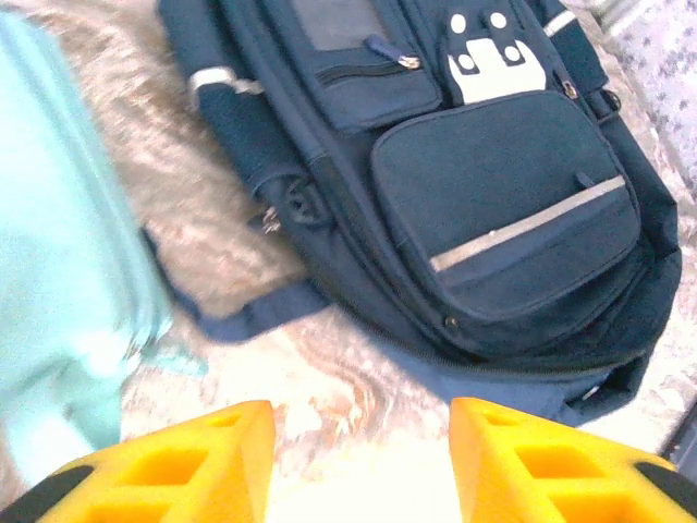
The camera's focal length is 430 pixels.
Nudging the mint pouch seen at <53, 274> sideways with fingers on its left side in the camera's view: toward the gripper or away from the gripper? toward the gripper
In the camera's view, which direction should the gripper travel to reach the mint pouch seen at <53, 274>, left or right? left
